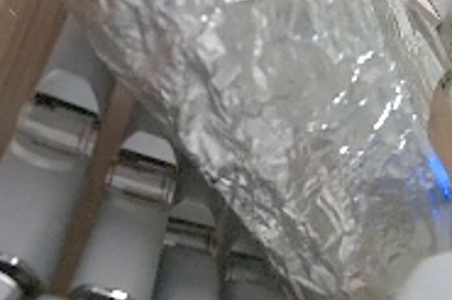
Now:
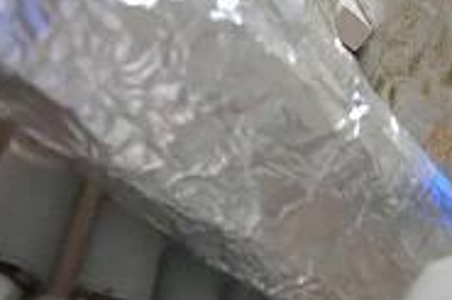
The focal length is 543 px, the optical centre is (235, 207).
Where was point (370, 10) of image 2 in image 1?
[438, 1]
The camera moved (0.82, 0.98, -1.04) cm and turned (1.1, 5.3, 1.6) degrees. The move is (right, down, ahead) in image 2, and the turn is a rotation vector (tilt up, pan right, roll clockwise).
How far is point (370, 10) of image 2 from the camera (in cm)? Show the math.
In image 1: (438, 1)
Lens distortion: small, but non-square pixels can throw off triangulation
Estimated depth ≈ 83.8 cm
